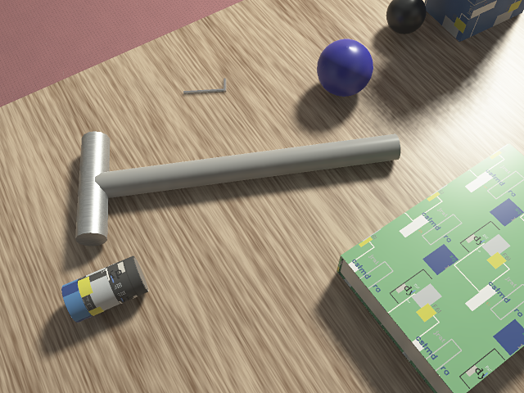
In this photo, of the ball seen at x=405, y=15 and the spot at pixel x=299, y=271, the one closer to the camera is the spot at pixel x=299, y=271.
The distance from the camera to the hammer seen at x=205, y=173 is 0.457 metres.
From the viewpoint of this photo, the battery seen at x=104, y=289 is 0.397 metres away.
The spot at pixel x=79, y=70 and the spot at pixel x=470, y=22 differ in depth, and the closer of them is the spot at pixel x=470, y=22.
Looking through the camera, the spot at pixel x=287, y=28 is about 0.580 metres away.
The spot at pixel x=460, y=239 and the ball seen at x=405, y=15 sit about 0.265 metres from each other.
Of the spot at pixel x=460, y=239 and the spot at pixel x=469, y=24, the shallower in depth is the spot at pixel x=460, y=239.
